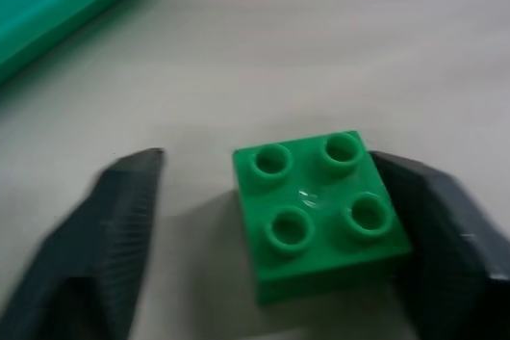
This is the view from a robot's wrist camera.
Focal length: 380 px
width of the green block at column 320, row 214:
3.1 cm
